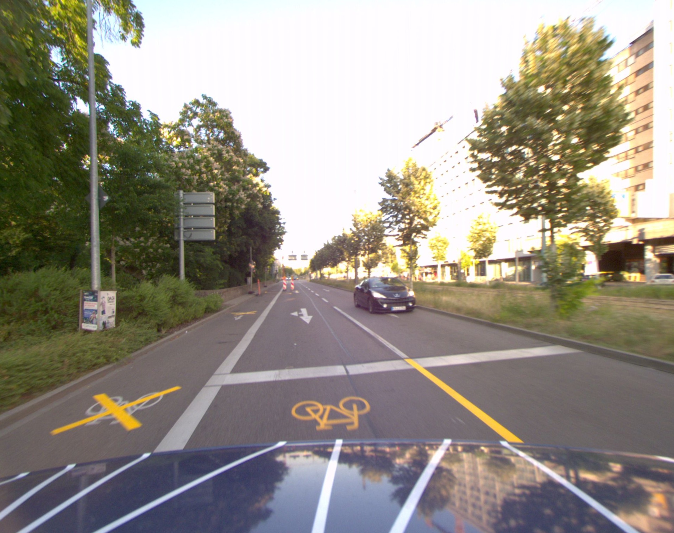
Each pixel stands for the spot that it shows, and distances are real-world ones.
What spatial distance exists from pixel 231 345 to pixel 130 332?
2282 mm

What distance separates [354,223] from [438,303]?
16176 mm

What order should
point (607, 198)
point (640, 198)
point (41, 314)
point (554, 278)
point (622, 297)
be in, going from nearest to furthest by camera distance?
1. point (41, 314)
2. point (554, 278)
3. point (622, 297)
4. point (607, 198)
5. point (640, 198)

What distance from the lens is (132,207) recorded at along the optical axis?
36.1ft

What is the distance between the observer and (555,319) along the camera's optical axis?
7.84 meters

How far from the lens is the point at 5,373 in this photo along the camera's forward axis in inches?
160

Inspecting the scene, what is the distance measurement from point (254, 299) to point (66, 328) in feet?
54.3

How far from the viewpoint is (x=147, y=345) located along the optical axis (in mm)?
7549

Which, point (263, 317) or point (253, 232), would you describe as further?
point (253, 232)

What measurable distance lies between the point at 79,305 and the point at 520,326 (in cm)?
1028

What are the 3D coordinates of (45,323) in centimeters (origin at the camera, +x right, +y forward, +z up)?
(-619, 682, -121)

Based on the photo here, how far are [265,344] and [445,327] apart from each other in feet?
16.4

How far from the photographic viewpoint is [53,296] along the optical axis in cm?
717

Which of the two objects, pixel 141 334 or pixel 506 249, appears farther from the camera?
pixel 506 249

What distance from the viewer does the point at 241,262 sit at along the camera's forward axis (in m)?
34.3

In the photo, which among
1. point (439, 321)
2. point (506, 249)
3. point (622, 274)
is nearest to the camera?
point (439, 321)

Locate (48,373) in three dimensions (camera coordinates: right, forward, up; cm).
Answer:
(-440, 487, -164)

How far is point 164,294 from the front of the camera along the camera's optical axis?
31.7ft

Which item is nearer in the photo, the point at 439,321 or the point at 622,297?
the point at 439,321

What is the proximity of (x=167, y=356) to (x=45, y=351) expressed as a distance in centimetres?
202

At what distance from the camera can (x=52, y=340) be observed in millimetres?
6831

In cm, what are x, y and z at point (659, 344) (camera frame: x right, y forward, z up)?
(599, 583, -145)

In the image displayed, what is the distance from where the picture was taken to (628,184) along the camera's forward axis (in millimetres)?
48199
